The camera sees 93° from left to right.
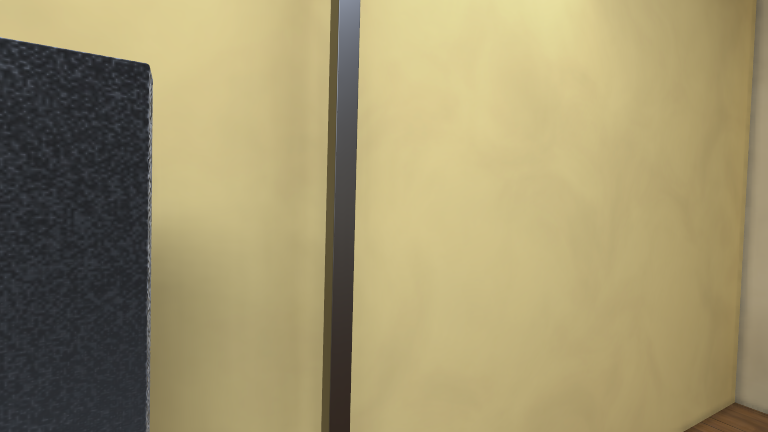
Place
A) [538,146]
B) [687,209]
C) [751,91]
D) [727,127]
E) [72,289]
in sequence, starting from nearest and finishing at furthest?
[72,289] → [538,146] → [687,209] → [727,127] → [751,91]

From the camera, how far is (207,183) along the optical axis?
2.184 ft

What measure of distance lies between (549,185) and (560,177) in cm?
5.8

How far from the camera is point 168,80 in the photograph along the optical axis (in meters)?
0.631

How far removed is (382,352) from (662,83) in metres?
1.475

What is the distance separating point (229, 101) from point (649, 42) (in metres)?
1.508

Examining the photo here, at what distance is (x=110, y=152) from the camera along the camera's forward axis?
0.312 m

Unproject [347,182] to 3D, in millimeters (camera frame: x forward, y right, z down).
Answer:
(625, -62, -57)

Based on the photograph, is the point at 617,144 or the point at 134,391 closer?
the point at 134,391

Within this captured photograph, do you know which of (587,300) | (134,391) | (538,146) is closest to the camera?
(134,391)

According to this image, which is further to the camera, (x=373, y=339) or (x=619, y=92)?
(x=619, y=92)

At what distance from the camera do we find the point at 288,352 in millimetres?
749

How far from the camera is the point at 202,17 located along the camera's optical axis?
0.652 m

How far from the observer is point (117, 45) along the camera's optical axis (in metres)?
0.595

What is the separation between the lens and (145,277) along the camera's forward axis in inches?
12.88

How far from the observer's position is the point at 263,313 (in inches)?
28.44

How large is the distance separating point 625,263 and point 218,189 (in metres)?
1.379

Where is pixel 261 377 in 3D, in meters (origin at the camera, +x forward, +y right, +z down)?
(0.725, -0.242, 0.319)

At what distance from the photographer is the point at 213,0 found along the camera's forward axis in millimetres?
659

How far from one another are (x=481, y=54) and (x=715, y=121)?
141.2cm

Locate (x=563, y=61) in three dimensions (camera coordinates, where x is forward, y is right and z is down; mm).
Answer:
(1131, 553, -476)

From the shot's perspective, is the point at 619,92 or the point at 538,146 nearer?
the point at 538,146

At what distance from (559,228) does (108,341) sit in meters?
1.151
